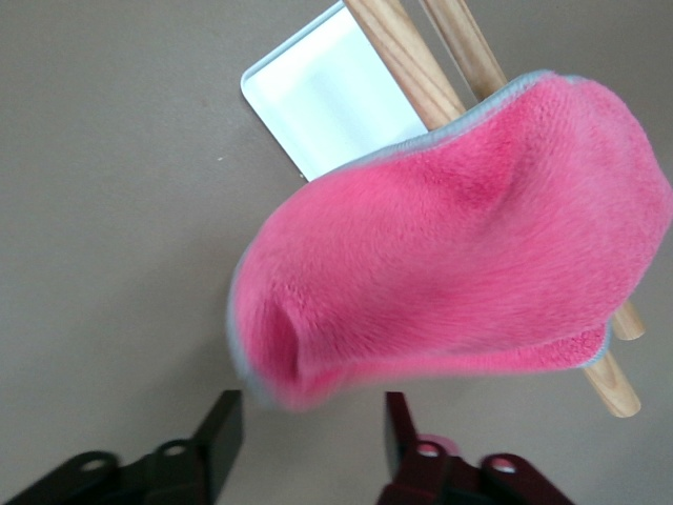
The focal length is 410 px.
the towel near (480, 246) from fingertips, gripper axes (cm; positive means left and up and forward): [-5.7, 6.8, -2.3]
